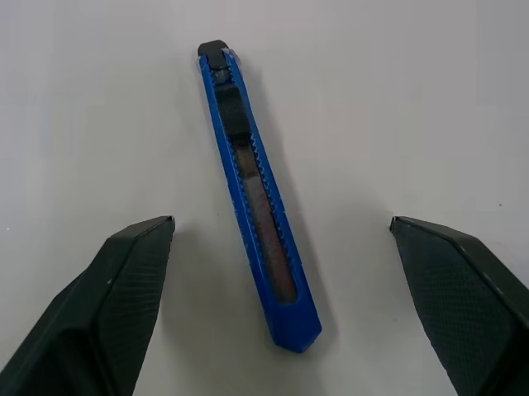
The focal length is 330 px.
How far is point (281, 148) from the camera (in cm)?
11.8
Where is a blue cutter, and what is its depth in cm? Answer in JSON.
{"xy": [289, 308], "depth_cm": 9.1}
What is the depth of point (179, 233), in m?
0.106
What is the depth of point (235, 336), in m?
0.095
